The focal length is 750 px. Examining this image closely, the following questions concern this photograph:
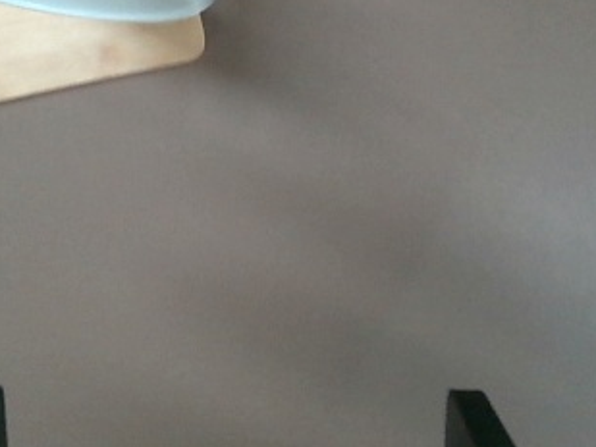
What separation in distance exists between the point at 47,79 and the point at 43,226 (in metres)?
0.100

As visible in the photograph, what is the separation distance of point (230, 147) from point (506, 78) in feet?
0.647

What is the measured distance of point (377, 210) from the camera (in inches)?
20.64

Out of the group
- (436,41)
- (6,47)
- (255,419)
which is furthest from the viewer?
(255,419)

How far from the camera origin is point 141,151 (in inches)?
19.76

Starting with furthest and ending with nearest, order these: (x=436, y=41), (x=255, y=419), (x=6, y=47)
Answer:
(x=255, y=419), (x=436, y=41), (x=6, y=47)

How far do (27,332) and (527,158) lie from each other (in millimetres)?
367

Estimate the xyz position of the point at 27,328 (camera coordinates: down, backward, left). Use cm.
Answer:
(7.1, -51.6, 18.6)

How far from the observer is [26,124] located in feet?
1.613

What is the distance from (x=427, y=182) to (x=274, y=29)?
149 mm

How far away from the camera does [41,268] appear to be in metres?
0.509

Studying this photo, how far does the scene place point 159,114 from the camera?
1.636 feet

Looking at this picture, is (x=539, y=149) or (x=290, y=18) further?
(x=539, y=149)

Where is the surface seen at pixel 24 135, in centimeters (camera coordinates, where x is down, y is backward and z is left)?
(-5.9, -49.3, 18.4)

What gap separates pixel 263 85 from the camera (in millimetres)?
502

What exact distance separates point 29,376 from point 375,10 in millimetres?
346

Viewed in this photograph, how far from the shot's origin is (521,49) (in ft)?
1.686

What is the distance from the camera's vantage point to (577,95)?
52.3 cm

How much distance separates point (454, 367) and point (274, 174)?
189 millimetres

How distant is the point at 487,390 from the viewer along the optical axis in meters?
0.555

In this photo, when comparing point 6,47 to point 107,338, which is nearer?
point 6,47

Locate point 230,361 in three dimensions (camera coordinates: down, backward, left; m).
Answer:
(0.095, -0.533, 0.048)
